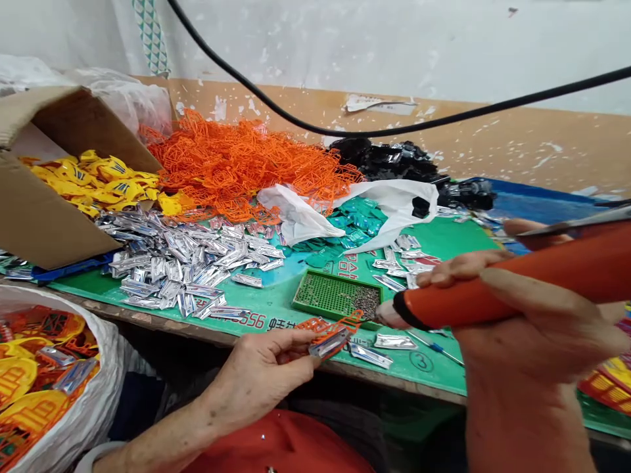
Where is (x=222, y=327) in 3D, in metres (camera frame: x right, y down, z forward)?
(-0.138, 0.179, 0.284)

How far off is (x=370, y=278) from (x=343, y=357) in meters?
0.19

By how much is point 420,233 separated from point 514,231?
1.585 ft

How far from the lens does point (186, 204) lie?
496mm

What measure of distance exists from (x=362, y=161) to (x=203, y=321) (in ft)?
2.35

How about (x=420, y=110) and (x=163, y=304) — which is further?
(x=420, y=110)

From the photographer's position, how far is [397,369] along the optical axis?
0.30 meters

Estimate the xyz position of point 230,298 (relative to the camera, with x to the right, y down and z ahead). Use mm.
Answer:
(-146, 141, 334)

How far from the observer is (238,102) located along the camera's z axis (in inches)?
28.90

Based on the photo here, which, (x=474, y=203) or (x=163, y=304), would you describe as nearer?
(x=163, y=304)

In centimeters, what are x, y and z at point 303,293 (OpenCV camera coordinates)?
(-2.4, 13.1, 35.8)

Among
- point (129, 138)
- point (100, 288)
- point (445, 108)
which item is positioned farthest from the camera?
point (445, 108)

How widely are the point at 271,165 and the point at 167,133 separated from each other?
35.8 cm

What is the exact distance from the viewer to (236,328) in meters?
0.29

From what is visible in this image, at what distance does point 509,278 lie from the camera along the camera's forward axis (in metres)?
0.14

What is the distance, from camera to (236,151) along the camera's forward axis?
53.0cm

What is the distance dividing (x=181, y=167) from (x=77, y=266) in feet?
1.32

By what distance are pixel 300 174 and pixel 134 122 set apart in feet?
1.47

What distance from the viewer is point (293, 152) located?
0.59 metres

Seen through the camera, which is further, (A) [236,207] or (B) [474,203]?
(B) [474,203]

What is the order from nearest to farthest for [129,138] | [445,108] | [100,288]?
1. [100,288]
2. [129,138]
3. [445,108]

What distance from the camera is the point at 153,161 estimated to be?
457 millimetres

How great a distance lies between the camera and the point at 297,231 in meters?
0.47
